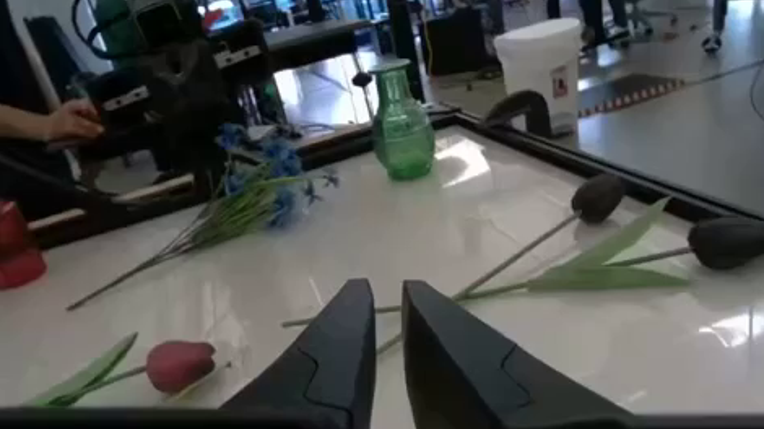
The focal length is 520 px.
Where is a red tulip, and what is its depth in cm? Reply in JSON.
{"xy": [181, 363], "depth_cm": 35.4}
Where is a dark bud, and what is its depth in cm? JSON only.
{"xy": [730, 239], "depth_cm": 34.4}
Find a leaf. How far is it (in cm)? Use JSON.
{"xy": [95, 372], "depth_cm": 39.9}
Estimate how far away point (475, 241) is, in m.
0.464
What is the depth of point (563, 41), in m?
2.907
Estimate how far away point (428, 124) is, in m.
0.628
